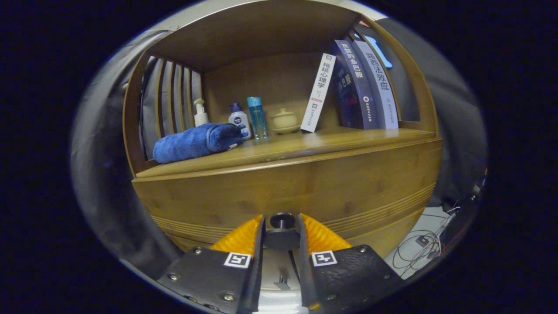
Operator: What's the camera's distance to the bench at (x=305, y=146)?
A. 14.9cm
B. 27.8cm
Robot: A.
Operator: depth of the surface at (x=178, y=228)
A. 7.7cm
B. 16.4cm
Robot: B.
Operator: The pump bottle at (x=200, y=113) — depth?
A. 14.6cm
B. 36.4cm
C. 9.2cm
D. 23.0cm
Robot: B.
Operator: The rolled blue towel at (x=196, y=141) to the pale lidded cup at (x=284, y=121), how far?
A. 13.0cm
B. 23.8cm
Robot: B.
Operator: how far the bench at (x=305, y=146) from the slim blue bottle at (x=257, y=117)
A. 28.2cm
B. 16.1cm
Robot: A.
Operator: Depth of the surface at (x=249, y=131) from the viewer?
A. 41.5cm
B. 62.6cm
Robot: A.
